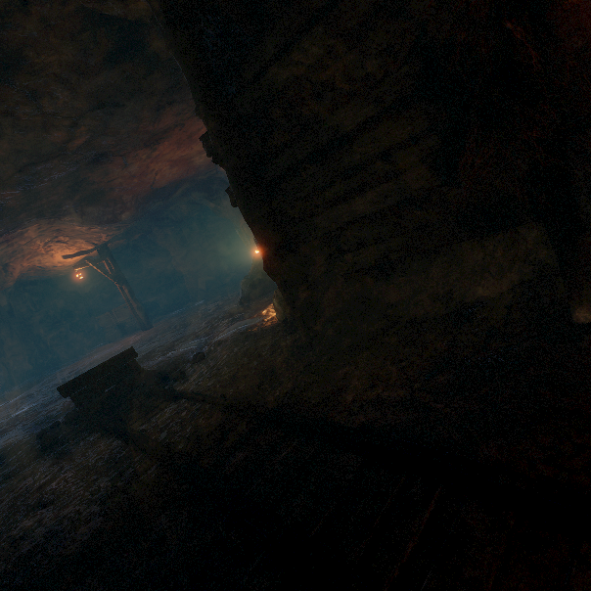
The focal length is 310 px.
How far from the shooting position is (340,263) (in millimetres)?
3671

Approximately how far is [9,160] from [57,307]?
18.3 m

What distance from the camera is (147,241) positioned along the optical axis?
19.8 metres

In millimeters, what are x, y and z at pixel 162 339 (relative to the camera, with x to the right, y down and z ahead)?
(-4625, 1539, 11010)

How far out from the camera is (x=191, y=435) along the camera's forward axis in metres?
3.11

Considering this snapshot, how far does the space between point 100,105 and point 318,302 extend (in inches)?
215

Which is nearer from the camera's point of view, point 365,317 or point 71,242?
point 365,317

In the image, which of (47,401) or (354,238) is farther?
(47,401)

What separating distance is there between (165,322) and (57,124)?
11530 millimetres

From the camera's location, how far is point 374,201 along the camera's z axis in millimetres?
3184

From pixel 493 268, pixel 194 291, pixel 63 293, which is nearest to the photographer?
pixel 493 268

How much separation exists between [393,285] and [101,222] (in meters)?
11.1

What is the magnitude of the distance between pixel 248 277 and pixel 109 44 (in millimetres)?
7292

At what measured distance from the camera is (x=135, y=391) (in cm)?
572

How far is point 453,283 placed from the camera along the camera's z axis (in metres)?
3.46

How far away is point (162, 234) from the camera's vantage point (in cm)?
1850

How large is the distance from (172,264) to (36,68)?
17.3 metres

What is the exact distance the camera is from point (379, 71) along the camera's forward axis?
297cm

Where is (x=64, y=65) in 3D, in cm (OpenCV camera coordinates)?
(-332, -332, 460)

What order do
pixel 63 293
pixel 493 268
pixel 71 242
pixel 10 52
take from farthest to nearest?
1. pixel 63 293
2. pixel 71 242
3. pixel 10 52
4. pixel 493 268

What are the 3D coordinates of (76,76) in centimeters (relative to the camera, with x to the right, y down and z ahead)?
(-334, -335, 489)

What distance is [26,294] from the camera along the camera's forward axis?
1891 cm

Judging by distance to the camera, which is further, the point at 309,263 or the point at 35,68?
the point at 35,68
